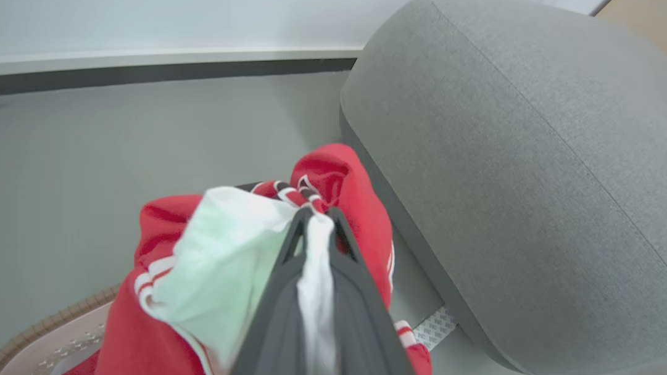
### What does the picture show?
Your gripper is holding pale green and white fabric beside red cloth with white stripes, with a grey upholstered piece of furniture on a grey floor to the right.

### Which would the camera see as farther away: the point at (421, 92) or the seat at (533, 173)?
The point at (421, 92)

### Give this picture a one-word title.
Laundry

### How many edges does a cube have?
A cube has twelve edges.

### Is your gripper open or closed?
It is closed on some pale fabric.

